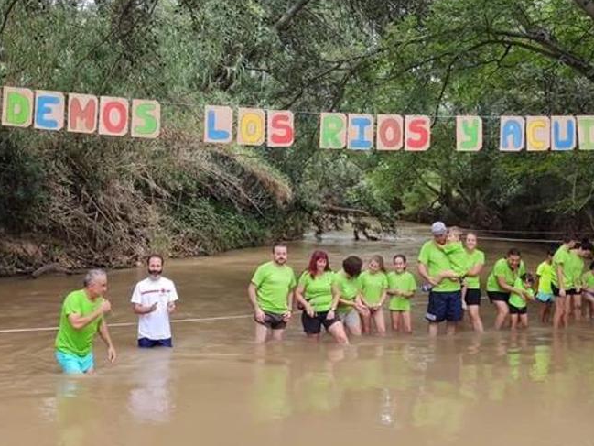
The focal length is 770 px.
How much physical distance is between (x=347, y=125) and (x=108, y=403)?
5.28 metres

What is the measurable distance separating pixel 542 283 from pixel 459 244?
7.00ft

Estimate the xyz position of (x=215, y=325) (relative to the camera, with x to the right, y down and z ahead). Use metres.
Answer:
(-1.13, 1.43, 10.67)

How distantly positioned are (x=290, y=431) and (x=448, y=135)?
11.8 m

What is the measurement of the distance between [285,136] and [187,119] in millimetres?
8484

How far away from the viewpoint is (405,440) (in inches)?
214

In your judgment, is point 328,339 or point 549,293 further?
point 549,293

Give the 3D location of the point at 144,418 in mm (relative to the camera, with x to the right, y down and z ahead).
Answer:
(-1142, 1457, 5716)

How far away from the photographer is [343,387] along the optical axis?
6939 mm

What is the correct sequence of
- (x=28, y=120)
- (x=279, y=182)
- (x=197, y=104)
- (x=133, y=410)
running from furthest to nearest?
(x=279, y=182), (x=197, y=104), (x=28, y=120), (x=133, y=410)

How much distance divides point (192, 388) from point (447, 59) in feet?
26.1

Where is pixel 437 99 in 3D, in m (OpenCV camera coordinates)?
(2.58, -2.27, 14.19)

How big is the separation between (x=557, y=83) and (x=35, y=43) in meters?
9.32

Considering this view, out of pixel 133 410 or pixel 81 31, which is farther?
pixel 81 31

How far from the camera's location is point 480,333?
10049mm

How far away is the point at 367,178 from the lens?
29.4 m

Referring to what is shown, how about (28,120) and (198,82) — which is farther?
(198,82)

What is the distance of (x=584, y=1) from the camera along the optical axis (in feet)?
32.4

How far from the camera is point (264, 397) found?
256 inches

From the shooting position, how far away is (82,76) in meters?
13.0

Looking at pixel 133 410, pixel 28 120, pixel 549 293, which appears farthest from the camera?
pixel 549 293

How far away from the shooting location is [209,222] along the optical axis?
868 inches

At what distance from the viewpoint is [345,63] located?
1378 cm
